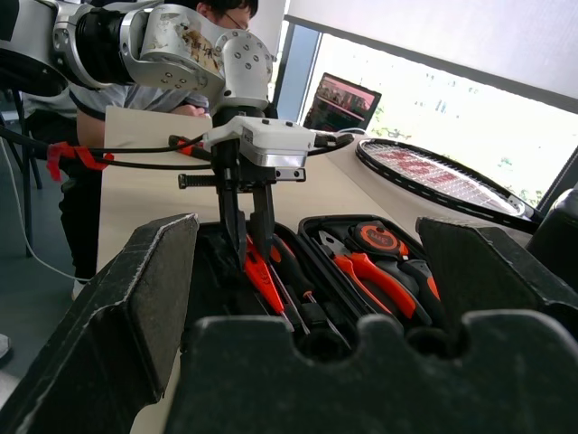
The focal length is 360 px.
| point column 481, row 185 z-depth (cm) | 67.7 |
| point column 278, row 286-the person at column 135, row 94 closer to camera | point column 278, row 286 |
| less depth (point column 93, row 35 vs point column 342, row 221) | point column 93, row 35 |
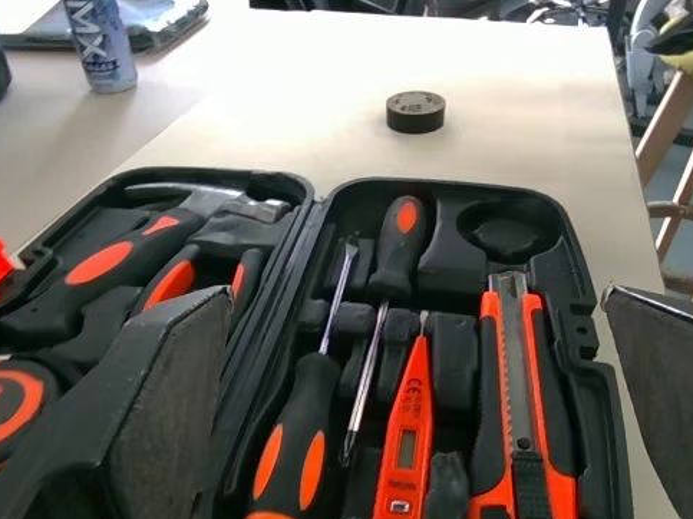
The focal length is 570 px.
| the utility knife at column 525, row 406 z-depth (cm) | 21.7 |
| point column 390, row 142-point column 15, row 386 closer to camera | point column 15, row 386 |
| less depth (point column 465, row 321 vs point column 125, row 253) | point column 465, row 321 |
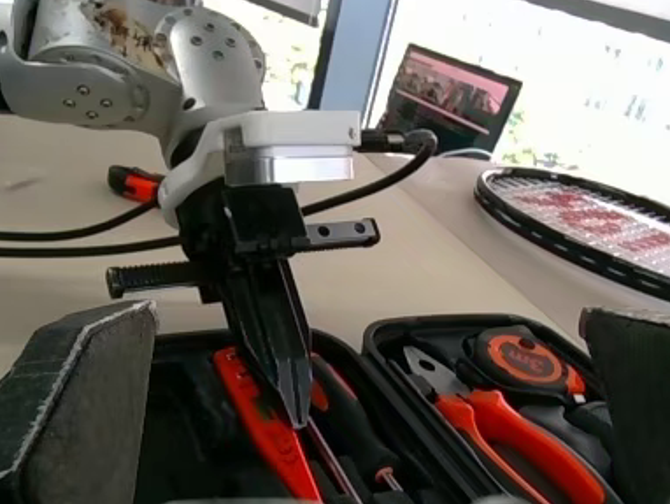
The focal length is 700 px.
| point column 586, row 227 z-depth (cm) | 63.5 |
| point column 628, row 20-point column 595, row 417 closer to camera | point column 595, row 417 |
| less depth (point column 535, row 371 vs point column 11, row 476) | point column 11, row 476 |
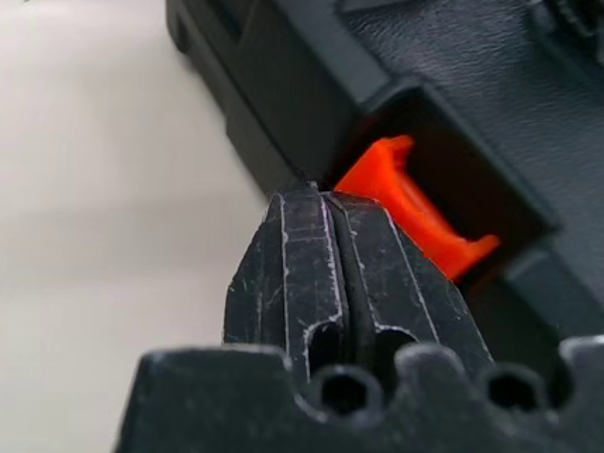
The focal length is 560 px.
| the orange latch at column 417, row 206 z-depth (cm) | 10.6 |
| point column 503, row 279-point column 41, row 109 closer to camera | point column 503, row 279 |
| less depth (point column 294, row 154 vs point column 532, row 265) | point column 532, row 265 |
